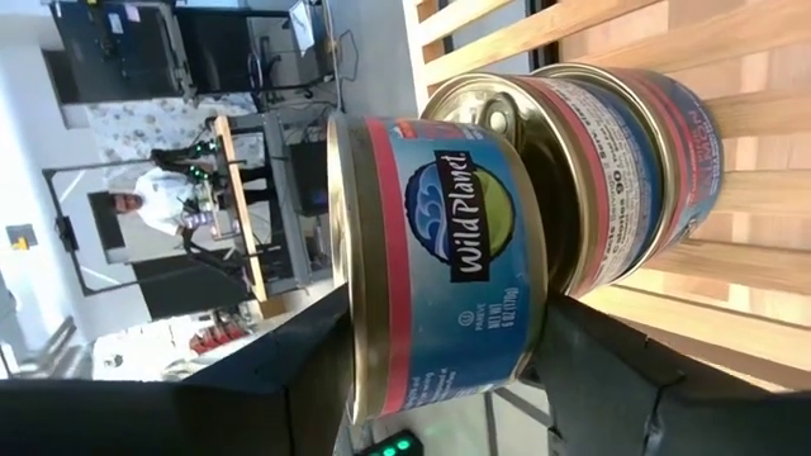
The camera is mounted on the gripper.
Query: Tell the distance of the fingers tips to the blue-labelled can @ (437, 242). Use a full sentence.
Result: Measured from the fingertips, the blue-labelled can @ (437, 242) is 3.1 cm away.
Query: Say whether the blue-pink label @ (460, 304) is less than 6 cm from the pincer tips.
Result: yep
